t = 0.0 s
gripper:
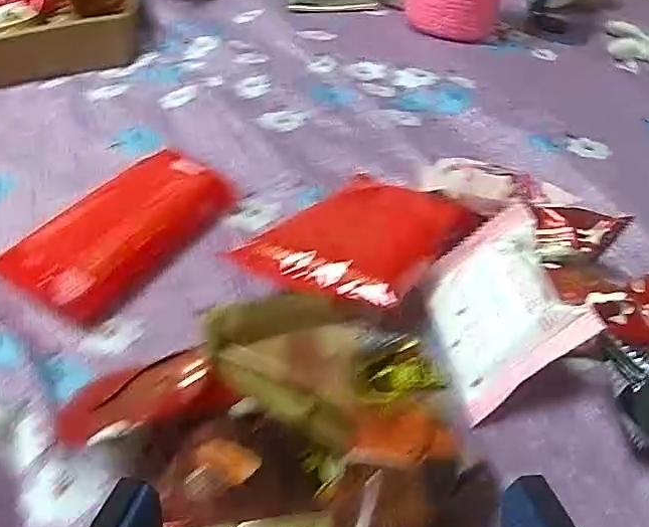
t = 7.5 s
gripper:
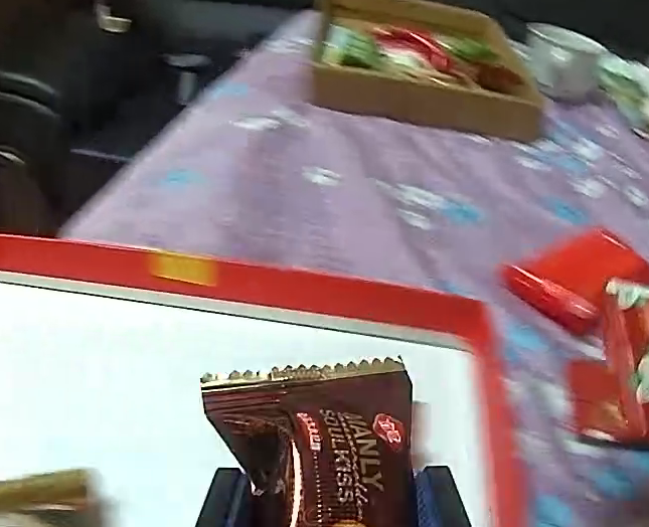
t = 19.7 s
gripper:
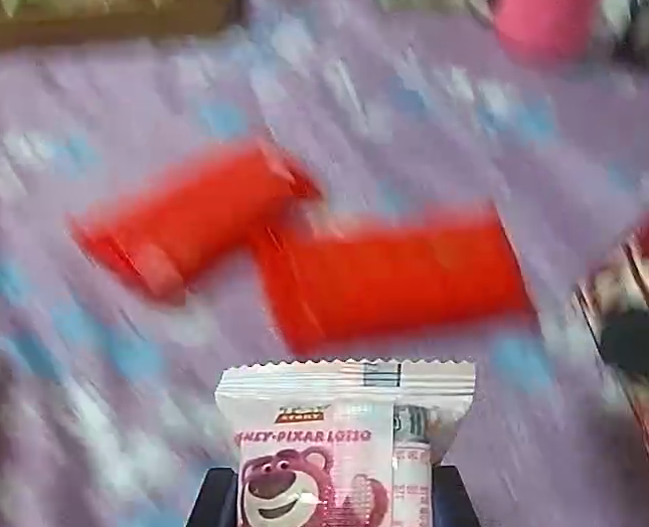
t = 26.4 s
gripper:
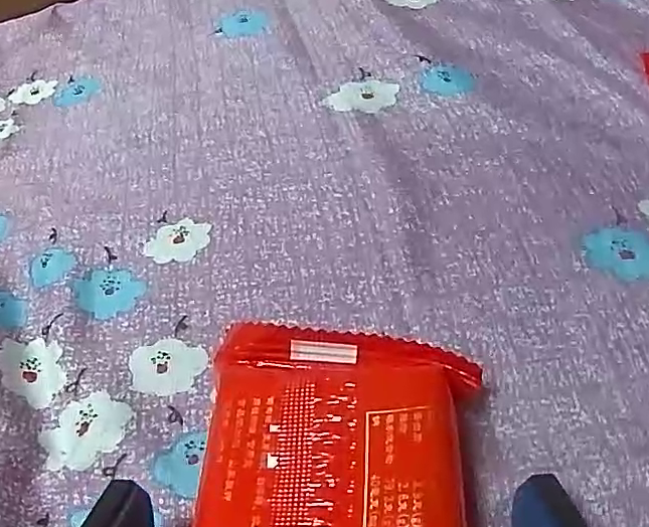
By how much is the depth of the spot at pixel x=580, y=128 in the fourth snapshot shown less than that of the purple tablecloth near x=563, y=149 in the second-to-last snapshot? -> 153 mm
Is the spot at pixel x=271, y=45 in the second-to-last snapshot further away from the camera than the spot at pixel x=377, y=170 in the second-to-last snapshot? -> yes
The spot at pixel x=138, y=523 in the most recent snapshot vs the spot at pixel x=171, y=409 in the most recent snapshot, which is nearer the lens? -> the spot at pixel x=138, y=523 in the most recent snapshot
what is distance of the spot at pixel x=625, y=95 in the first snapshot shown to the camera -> approx. 415 mm
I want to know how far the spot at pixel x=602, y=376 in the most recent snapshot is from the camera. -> approx. 132 mm
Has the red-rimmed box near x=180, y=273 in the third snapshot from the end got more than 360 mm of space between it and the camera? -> no
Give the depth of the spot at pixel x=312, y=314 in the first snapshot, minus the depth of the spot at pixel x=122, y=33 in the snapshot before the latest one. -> -215 mm
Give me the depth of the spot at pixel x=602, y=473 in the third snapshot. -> approx. 197 mm
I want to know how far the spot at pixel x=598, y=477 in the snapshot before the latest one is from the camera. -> approx. 196 mm
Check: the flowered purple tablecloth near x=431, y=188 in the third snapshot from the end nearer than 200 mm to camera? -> no
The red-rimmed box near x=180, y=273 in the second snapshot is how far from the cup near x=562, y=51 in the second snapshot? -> approx. 483 mm
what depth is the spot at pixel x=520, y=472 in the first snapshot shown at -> approx. 182 mm
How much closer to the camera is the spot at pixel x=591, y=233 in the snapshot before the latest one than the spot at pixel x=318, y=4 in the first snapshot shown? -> 200 mm
